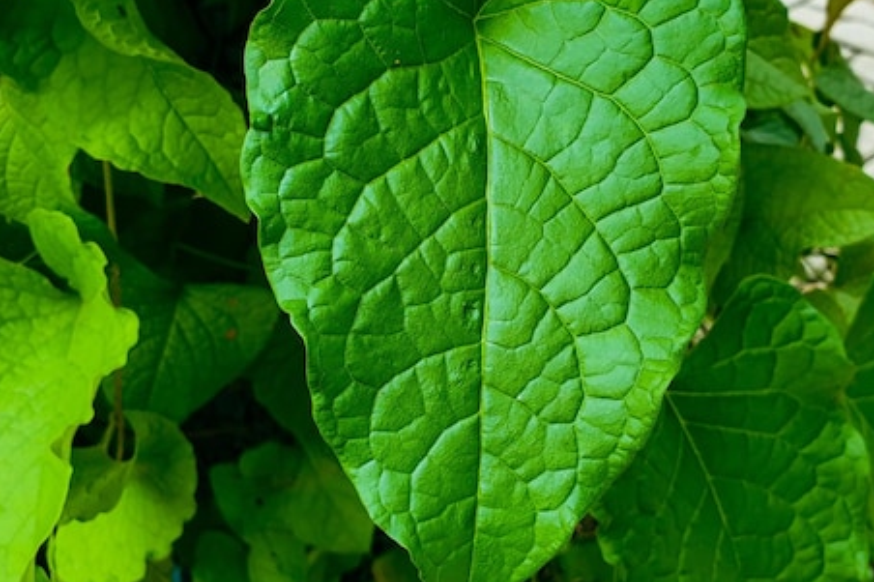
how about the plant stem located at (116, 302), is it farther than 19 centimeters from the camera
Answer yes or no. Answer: yes
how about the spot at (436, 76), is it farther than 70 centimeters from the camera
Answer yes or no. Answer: no
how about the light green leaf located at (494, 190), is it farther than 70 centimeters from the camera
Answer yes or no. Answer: no
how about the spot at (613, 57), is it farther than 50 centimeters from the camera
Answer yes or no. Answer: no
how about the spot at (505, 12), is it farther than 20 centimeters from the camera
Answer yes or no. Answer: yes
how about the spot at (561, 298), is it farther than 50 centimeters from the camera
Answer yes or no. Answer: no
